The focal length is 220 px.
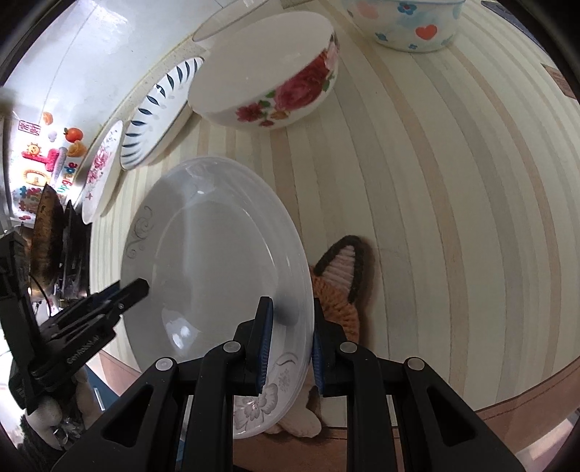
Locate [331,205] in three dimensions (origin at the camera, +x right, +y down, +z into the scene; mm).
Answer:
(25, -23, 126)

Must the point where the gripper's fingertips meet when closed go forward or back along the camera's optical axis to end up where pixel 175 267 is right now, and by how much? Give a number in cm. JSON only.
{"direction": "forward", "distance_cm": 4.6}

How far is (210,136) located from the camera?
18.0cm

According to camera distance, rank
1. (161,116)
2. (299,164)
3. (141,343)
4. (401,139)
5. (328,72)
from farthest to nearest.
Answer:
(161,116) > (141,343) > (299,164) > (401,139) > (328,72)

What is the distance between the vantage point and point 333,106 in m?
0.132

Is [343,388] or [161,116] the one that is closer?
[343,388]

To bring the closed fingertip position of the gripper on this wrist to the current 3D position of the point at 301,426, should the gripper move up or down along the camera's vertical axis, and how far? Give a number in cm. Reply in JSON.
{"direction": "down", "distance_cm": 8.4}

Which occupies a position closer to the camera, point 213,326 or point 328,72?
point 328,72

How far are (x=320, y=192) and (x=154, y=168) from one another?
208mm

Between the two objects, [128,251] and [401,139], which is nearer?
[401,139]

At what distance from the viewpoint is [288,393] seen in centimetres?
9.4

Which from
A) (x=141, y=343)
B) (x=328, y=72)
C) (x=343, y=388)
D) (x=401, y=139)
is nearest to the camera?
(x=343, y=388)

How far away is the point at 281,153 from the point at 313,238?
6.4cm

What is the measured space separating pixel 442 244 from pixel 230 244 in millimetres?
128

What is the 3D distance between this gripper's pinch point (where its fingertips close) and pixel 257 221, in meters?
0.055

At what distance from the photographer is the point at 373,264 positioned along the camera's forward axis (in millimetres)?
113

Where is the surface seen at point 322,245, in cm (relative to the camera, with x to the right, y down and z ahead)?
(1.9, 0.0, 12.6)

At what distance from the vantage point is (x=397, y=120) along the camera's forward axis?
0.368ft

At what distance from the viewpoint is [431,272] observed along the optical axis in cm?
9.8

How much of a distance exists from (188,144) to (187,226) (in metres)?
0.093

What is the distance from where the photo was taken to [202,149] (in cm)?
18.2

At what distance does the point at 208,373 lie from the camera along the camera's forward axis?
0.198 ft

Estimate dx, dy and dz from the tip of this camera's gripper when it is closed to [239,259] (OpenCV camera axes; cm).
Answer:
(-3.3, -2.8, 1.2)

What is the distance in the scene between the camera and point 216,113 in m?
0.097

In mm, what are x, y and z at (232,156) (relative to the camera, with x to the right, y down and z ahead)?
(-45, -71, 164)

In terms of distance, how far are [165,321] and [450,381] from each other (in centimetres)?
22.5

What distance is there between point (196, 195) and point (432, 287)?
17.0 centimetres
